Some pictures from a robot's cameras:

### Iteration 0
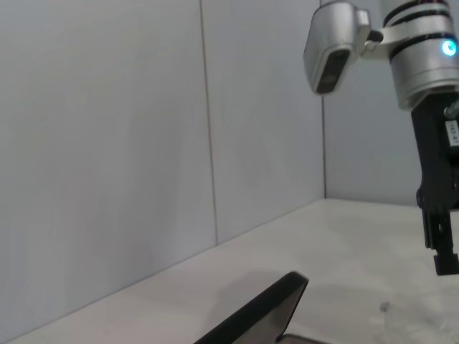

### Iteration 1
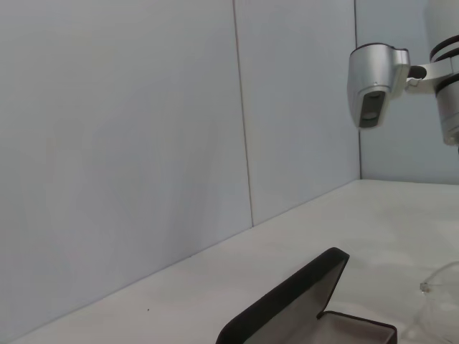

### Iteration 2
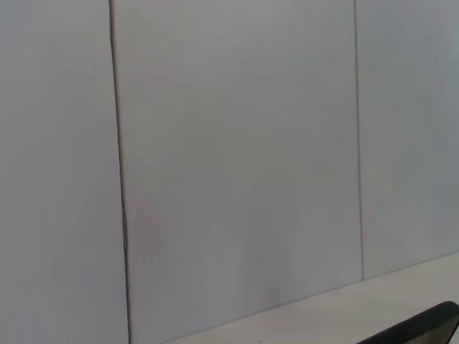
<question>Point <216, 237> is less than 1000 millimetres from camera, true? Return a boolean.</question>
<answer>True</answer>
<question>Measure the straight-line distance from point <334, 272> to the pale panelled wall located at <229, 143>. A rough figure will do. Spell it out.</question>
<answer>Two hundred eighty-three millimetres</answer>
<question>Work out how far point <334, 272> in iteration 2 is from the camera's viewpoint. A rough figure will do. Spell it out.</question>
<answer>Six hundred ninety-four millimetres</answer>
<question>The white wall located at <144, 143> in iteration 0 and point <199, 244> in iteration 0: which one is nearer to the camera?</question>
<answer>The white wall located at <144, 143> in iteration 0</answer>
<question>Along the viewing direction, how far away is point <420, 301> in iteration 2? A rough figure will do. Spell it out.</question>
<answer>Six hundred twenty-six millimetres</answer>
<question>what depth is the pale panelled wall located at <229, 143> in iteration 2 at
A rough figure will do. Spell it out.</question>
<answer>Five hundred seventy-eight millimetres</answer>
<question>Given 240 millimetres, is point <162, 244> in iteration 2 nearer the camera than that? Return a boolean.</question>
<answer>False</answer>
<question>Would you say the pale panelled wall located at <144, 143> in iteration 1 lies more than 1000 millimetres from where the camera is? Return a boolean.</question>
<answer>False</answer>
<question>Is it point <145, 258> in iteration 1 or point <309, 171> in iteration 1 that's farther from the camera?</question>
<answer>Point <309, 171> in iteration 1</answer>
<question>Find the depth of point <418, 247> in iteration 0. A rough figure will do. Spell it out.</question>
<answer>Six hundred sixty-two millimetres</answer>
